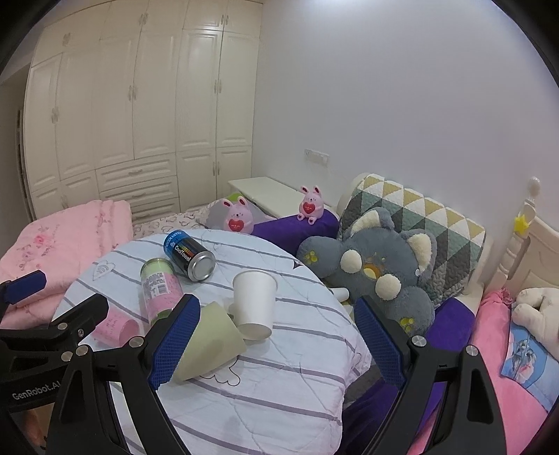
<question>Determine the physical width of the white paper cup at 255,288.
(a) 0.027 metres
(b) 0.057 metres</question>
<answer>(b) 0.057 metres</answer>
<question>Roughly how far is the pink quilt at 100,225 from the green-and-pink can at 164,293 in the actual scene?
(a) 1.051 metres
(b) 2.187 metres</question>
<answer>(a) 1.051 metres</answer>
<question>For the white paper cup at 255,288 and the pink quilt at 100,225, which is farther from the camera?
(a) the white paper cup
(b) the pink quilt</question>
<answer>(b) the pink quilt</answer>
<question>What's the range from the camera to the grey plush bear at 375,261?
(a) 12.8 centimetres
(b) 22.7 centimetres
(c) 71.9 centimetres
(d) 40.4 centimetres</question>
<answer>(c) 71.9 centimetres</answer>
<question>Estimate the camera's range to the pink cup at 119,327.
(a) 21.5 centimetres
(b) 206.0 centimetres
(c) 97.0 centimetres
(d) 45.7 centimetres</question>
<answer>(a) 21.5 centimetres</answer>
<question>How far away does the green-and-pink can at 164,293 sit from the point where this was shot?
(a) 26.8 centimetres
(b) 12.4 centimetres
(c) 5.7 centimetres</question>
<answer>(a) 26.8 centimetres</answer>
